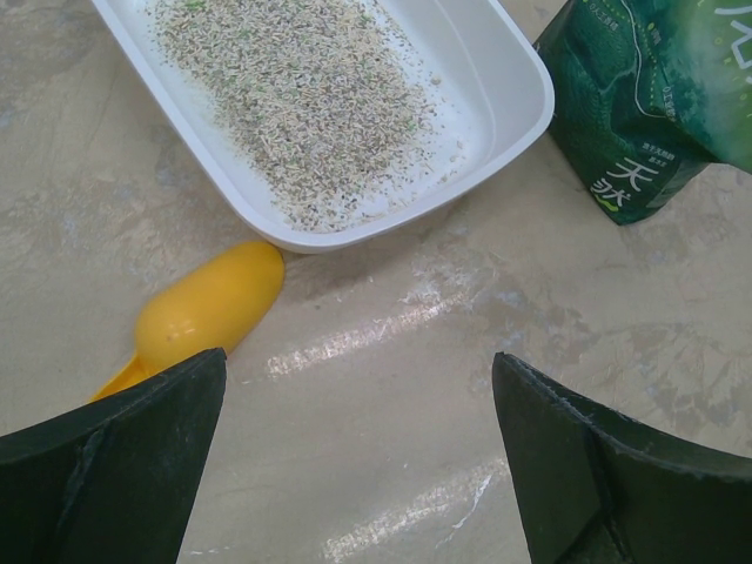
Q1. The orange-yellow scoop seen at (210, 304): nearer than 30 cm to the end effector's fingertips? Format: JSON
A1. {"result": true}

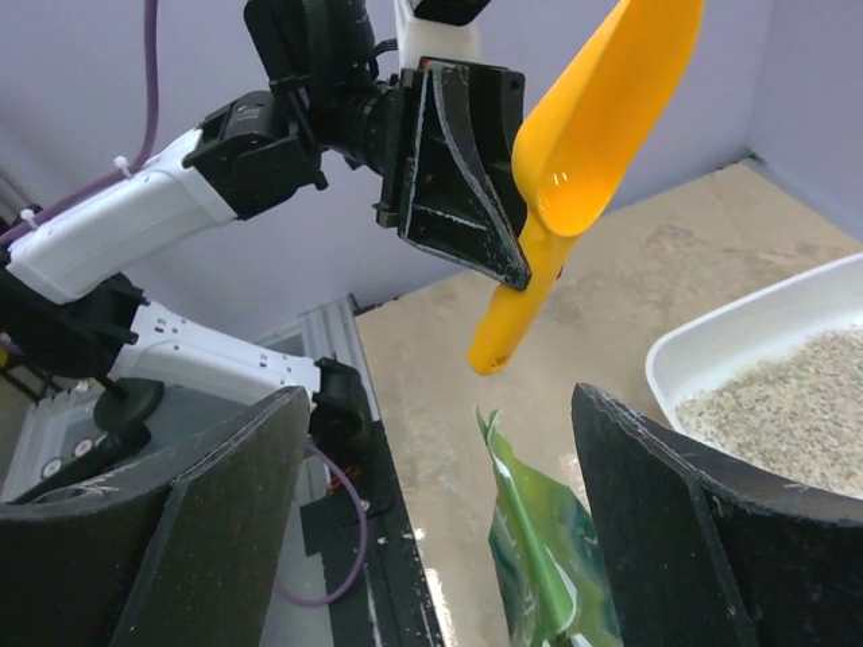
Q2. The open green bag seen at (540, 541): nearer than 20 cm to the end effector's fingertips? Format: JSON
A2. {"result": true}

